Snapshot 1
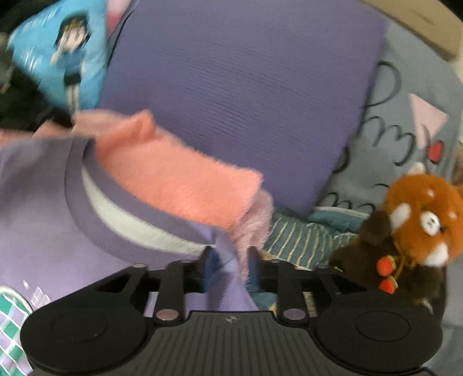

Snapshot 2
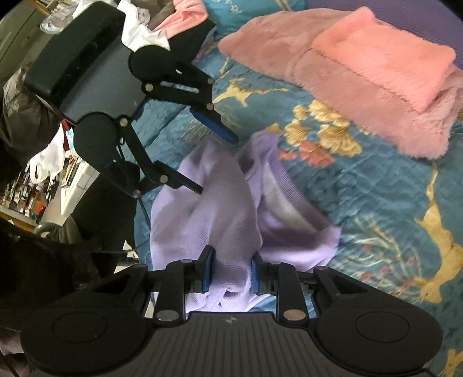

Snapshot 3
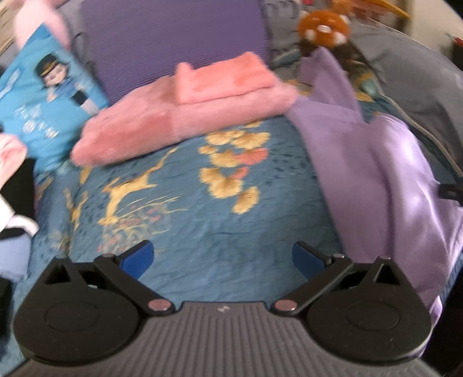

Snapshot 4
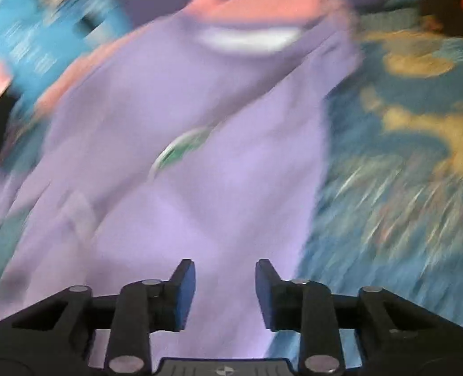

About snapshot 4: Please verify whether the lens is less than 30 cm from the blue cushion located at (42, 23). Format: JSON {"estimate": false}
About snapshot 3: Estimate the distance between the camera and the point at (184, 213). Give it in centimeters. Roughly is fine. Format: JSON {"estimate_cm": 29}
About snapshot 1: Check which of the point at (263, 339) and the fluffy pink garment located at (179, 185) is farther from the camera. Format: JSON {"estimate": "fluffy pink garment located at (179, 185)"}
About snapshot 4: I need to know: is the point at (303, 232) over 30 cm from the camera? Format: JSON {"estimate": false}
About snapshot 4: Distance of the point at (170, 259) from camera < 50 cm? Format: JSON {"estimate": true}
